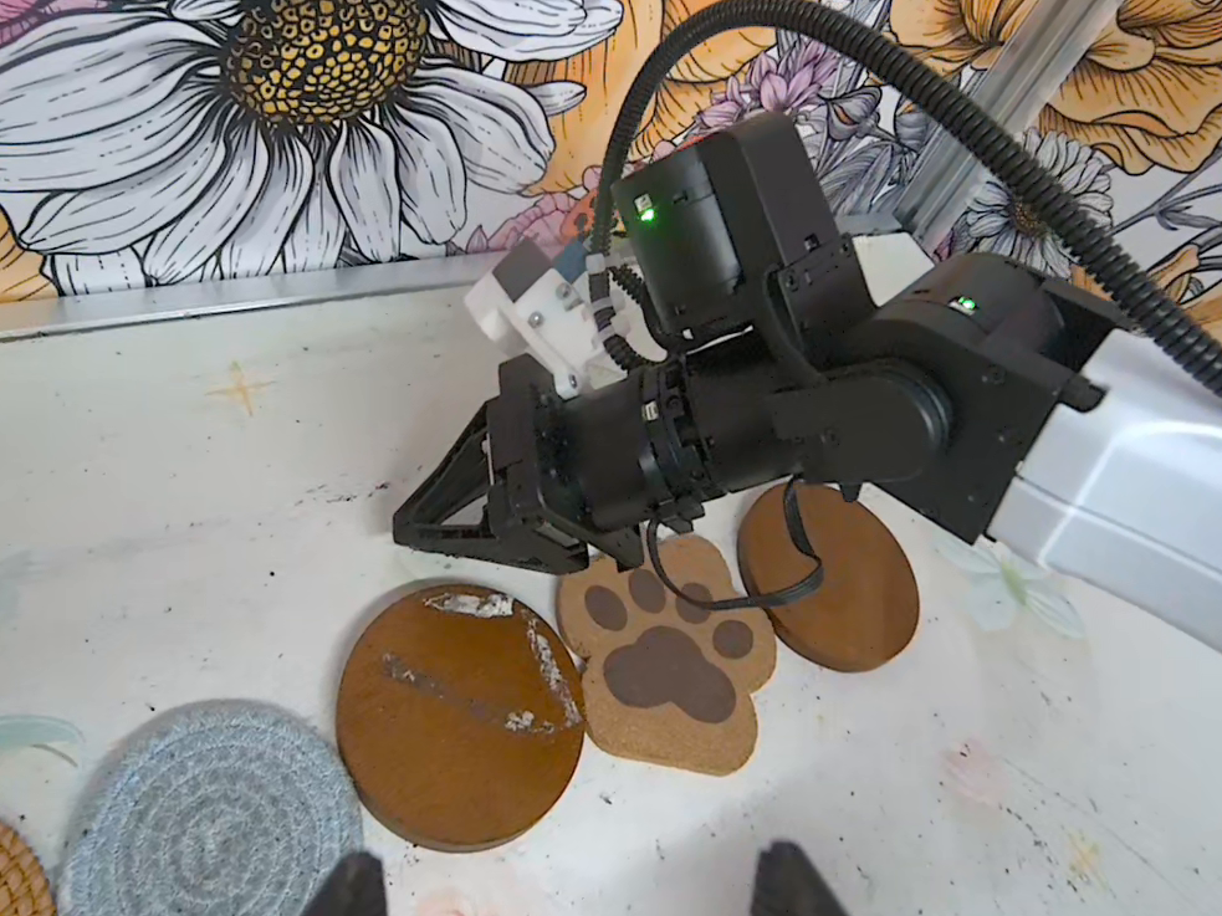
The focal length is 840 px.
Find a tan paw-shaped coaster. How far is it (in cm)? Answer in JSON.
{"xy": [674, 659], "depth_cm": 41.9}
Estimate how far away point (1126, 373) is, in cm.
24.1
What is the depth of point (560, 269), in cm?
40.0
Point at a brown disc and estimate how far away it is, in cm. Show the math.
Pixel: (459, 706)
Opposite edges: (336, 717), (581, 717)
Span in the image = 581 − 336 = 245 px
Actual span ≈ 10.7 cm
Depth = focal length × actual span / span in the image = 840 × 10.7 / 245 = 36.7 cm
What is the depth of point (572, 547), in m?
0.360
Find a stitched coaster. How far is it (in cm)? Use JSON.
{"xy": [219, 819], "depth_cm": 31.9}
